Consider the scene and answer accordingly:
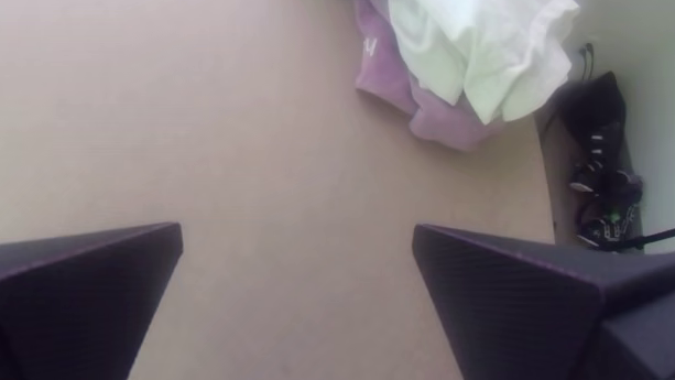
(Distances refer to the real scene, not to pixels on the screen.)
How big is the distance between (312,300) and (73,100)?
0.858 ft

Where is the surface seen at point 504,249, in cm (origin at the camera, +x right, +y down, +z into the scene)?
(3.4, 1.3, 7.2)

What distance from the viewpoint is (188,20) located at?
0.302 metres

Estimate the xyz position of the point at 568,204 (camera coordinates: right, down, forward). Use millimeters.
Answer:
(977, 93, 1386)

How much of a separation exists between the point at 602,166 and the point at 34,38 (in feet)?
5.787

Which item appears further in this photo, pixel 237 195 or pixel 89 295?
pixel 237 195

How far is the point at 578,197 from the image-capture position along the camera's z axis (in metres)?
1.395

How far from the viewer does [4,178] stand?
23.7 cm

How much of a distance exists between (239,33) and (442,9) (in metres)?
0.177

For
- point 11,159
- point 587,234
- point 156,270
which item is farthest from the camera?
point 587,234

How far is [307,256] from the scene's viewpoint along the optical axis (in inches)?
10.79

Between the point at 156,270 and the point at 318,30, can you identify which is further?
the point at 318,30

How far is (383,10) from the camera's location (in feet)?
1.019

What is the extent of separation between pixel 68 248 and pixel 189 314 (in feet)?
0.701

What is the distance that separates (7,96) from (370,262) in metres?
0.367

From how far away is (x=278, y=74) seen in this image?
0.995 feet

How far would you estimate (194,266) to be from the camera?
25.8 cm

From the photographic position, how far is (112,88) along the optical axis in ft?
0.900

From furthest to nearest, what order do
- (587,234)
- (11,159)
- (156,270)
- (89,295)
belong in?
1. (587,234)
2. (11,159)
3. (156,270)
4. (89,295)

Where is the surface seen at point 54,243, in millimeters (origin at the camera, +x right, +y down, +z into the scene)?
(-54, 13, 58)

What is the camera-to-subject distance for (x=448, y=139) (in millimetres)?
296

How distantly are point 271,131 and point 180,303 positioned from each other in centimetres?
15.0
